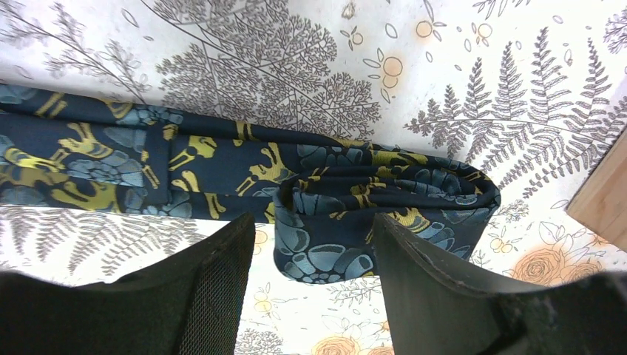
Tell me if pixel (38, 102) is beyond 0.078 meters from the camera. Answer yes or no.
yes
